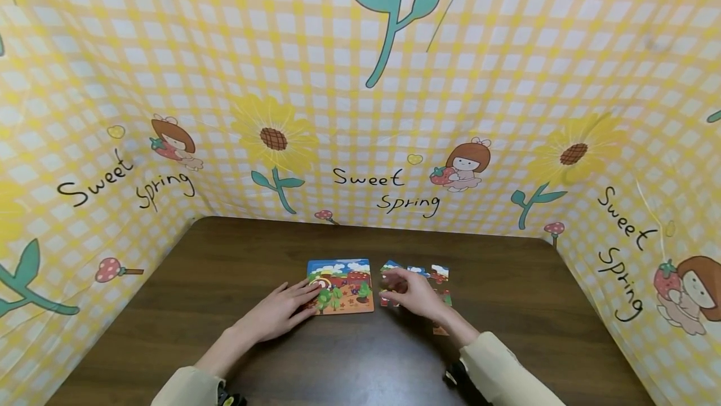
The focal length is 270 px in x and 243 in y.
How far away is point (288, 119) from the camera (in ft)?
1.681

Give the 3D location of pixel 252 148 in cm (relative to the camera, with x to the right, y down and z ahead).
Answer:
(-25.9, -13.1, 59.7)

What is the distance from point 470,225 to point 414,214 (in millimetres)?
166

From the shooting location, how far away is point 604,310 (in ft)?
1.956

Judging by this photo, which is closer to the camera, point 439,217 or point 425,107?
point 425,107

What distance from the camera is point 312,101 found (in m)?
0.476

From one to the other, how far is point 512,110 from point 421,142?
17.5 cm

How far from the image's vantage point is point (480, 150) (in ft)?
1.879

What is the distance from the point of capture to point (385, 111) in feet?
1.616

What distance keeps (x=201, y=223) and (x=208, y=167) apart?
0.251 meters

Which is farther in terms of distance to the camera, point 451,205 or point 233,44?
point 451,205

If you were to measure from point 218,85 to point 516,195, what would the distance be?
2.256ft

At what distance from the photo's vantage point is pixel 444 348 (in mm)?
530

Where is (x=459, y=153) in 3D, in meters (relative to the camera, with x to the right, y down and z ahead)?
(0.186, -0.117, 0.584)

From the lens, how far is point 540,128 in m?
0.528

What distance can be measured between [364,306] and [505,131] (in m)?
0.489

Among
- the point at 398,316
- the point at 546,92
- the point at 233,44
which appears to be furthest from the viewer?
the point at 398,316

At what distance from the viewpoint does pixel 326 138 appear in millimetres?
534

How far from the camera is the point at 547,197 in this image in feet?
2.226

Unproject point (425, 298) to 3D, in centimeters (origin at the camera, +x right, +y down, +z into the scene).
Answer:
(9.5, 19.0, 49.2)

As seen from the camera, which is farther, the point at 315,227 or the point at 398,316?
the point at 315,227

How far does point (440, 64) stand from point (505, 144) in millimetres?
230

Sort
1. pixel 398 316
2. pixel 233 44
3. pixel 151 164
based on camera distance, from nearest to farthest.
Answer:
pixel 233 44 < pixel 398 316 < pixel 151 164
